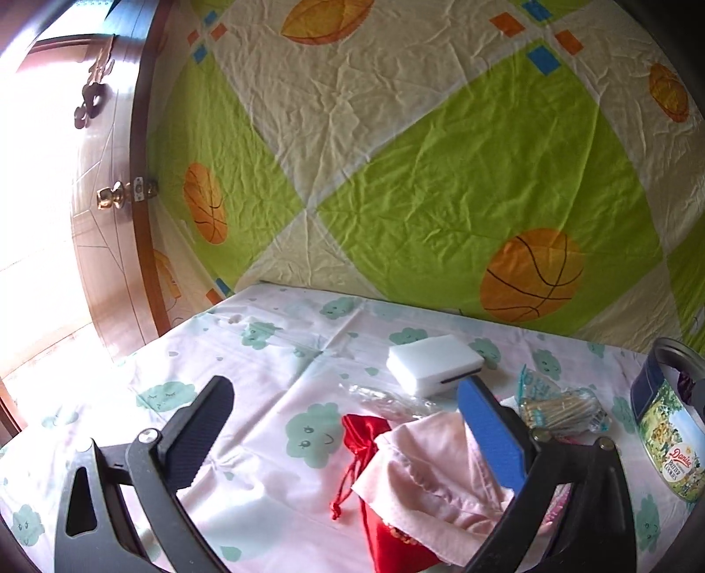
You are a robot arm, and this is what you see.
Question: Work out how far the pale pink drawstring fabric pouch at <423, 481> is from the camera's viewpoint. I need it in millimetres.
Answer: 118 millimetres

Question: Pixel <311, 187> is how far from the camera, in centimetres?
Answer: 34.2 centimetres

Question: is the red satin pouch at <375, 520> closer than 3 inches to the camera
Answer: no

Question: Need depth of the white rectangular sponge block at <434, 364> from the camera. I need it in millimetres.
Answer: 236 millimetres

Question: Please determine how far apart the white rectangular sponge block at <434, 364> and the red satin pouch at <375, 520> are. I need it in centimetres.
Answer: 15.6 centimetres

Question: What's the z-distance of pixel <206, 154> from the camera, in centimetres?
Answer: 38.4 centimetres

